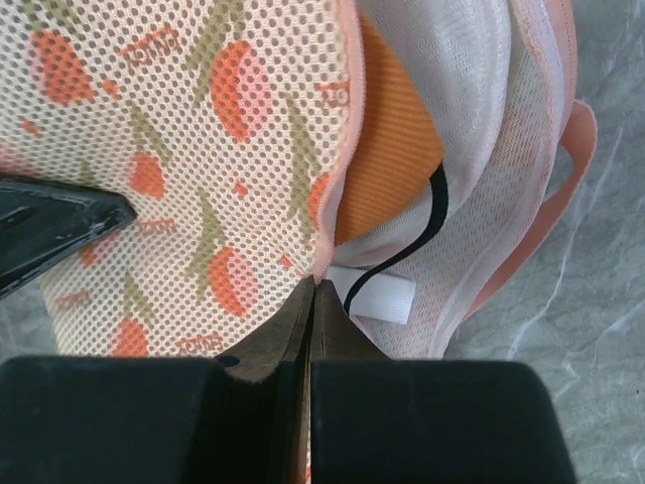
Depth estimate for the spot at <147, 158>, please. Tell me briefly.
Close to 153mm.
Depth estimate for the spot at <51, 120>, please. Tell me briefly.
Close to 150mm.
Depth estimate for the spot at <167, 339>, please. Tell me briefly.
Close to 170mm.
Depth estimate for the spot at <180, 427>, please. Tell me briefly.
Close to 31mm.
Depth estimate for the spot at <31, 91>, please. Tell me briefly.
Close to 146mm.
Depth estimate for the spot at <484, 113>, please. Tell me briefly.
Close to 137mm.
Length of the straight line joining the spot at <484, 113> and the spot at <31, 91>? Answer in a sentence.
The distance is about 166mm.
